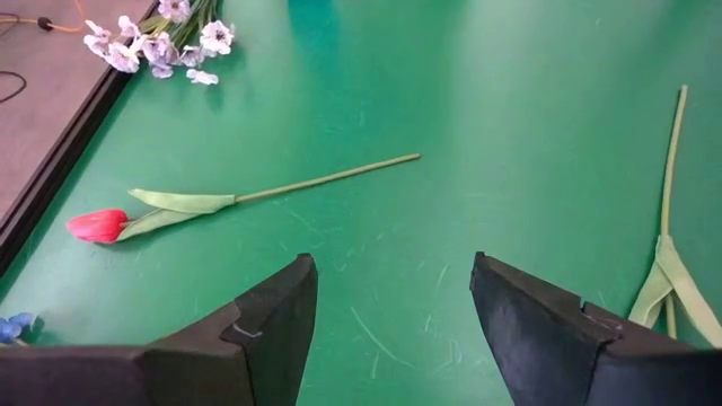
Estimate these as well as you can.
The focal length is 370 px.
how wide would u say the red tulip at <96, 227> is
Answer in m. 0.03 m
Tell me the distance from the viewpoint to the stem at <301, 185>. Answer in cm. 35 cm
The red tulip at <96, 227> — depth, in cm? 33 cm
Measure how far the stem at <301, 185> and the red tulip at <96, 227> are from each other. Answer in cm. 19 cm
